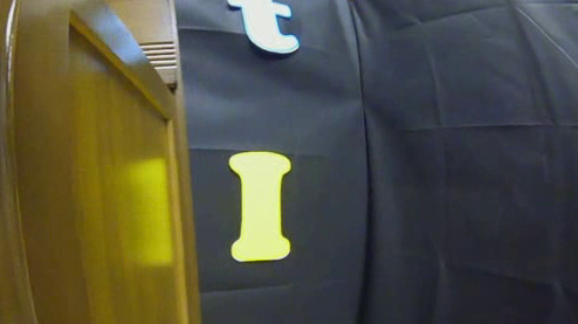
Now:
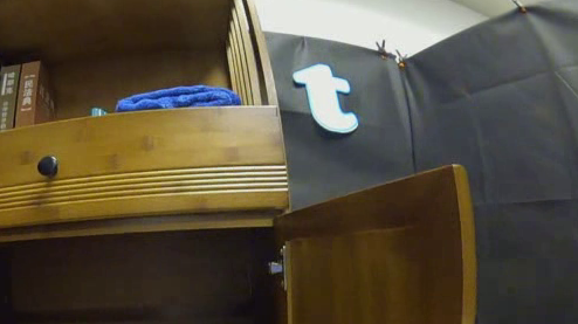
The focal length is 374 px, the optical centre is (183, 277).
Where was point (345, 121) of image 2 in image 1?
[285, 42]
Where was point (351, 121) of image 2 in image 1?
[291, 42]
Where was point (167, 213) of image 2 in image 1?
hidden
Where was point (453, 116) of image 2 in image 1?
[404, 42]
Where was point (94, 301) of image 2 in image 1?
hidden
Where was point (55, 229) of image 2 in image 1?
out of view
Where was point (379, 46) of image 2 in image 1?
out of view
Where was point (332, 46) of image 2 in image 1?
out of view
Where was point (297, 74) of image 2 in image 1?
out of view
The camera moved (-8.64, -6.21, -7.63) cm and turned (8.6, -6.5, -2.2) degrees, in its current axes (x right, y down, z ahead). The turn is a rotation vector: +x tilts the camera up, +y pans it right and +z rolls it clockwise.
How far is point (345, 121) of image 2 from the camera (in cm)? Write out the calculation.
Match in image 1: (285, 42)
Lens distortion: too large to triangulate
Estimated depth ≈ 98.5 cm
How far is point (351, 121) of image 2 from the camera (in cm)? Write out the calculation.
Match in image 1: (291, 42)
Lens distortion: too large to triangulate
Estimated depth ≈ 98.7 cm
